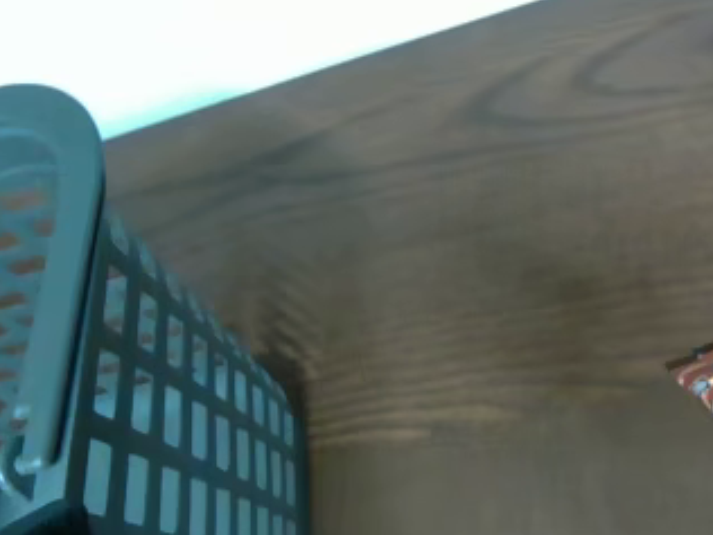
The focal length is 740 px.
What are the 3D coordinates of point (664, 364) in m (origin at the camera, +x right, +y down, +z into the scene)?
(0.195, 0.061, 0.444)

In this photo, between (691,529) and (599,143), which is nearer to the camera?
(691,529)

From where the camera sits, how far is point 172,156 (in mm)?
712

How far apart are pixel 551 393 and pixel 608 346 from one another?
0.05 metres

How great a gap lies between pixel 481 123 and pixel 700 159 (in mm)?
173

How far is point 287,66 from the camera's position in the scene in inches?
27.36

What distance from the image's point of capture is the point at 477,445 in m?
0.47

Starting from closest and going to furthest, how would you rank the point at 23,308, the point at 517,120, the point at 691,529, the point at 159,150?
1. the point at 691,529
2. the point at 23,308
3. the point at 517,120
4. the point at 159,150

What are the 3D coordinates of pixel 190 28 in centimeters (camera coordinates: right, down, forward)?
(-14.1, -20.6, 65.6)

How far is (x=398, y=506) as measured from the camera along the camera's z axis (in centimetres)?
47.1

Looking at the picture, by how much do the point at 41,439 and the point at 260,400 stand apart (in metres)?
0.22

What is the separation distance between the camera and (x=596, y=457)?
1.426 ft

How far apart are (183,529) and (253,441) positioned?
0.10 meters

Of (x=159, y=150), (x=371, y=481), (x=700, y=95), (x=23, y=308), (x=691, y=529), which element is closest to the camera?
(x=691, y=529)

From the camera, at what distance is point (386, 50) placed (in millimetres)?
668

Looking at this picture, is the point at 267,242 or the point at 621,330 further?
the point at 267,242

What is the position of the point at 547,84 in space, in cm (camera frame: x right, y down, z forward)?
(15.4, -14.7, 58.0)

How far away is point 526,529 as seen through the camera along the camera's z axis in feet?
1.42

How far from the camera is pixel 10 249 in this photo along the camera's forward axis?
399mm

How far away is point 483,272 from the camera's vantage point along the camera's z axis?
1.721ft

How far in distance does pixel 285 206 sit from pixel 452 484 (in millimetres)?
279

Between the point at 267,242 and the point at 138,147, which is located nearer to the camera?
the point at 267,242

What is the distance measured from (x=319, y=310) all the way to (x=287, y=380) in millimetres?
58
